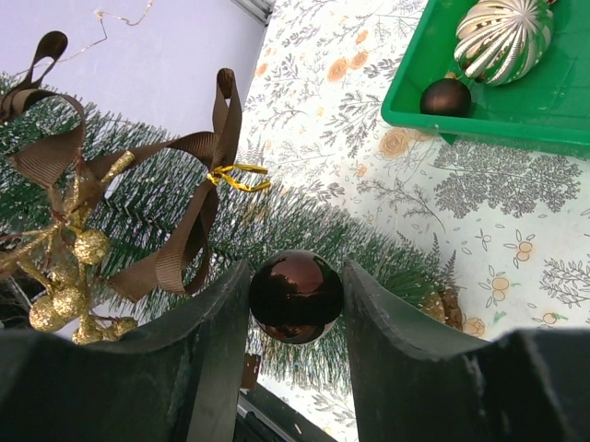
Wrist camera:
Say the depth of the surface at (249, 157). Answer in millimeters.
Somewhere near 650 mm.
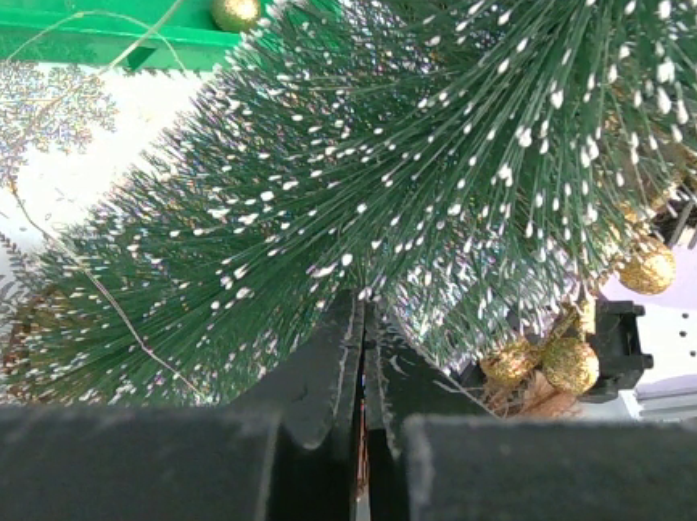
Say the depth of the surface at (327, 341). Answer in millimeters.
Somewhere near 111 mm.
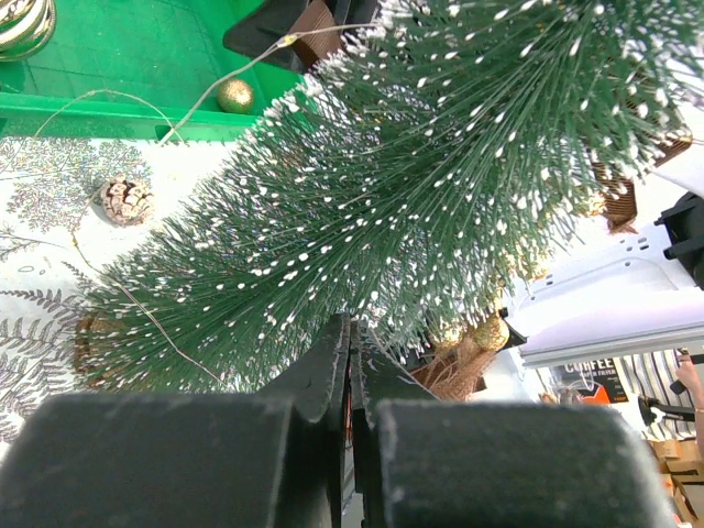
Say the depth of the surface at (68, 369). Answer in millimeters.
Somewhere near 295 mm.
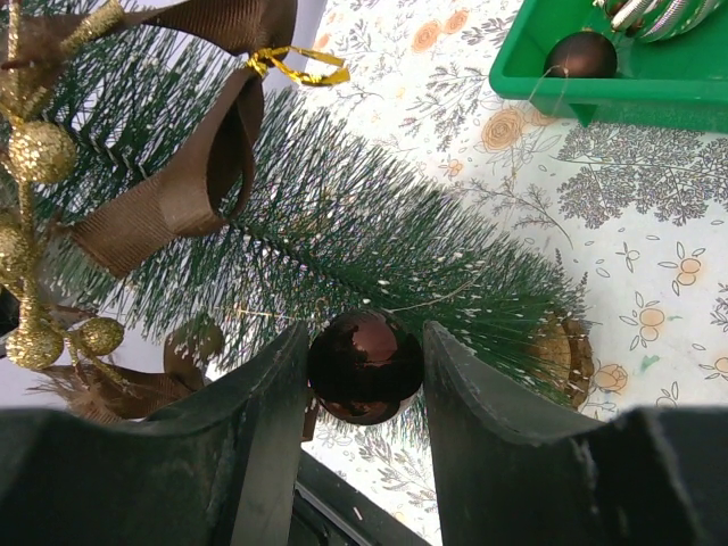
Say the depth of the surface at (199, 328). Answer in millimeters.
Somewhere near 174 mm.
